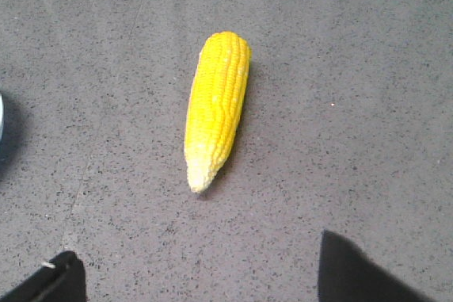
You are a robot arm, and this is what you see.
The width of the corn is 4.5 cm.
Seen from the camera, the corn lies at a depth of 34.9 cm.
